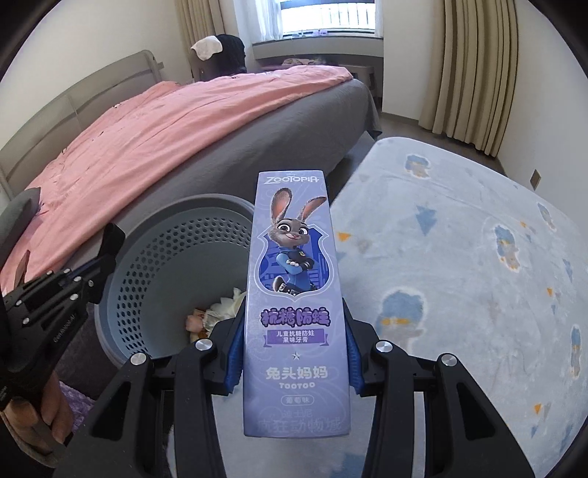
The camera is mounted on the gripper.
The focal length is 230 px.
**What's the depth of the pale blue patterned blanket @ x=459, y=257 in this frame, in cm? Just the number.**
22.1

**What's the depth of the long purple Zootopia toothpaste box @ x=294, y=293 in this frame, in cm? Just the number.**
10.0

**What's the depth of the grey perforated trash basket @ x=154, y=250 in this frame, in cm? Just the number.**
32.1

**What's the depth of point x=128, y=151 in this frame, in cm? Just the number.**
35.7

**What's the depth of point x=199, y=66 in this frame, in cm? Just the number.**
127.7

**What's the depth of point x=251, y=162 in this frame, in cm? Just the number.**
44.2

